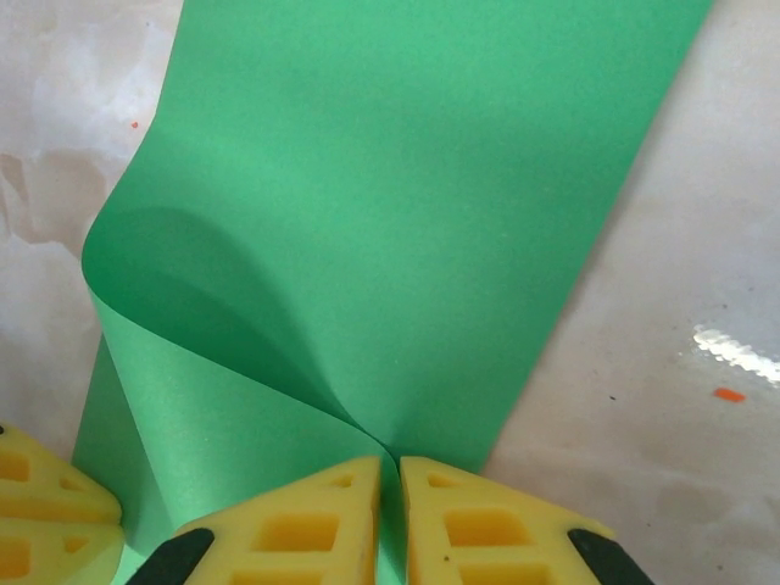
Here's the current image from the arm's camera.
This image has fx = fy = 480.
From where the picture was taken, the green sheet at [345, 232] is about 91 mm away.
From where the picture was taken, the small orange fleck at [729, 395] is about 73 mm away.
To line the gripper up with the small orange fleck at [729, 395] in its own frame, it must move 27 mm up.
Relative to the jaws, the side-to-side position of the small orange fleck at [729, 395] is 52 mm right.
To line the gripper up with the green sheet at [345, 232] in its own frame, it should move 9 mm left and 44 mm up.
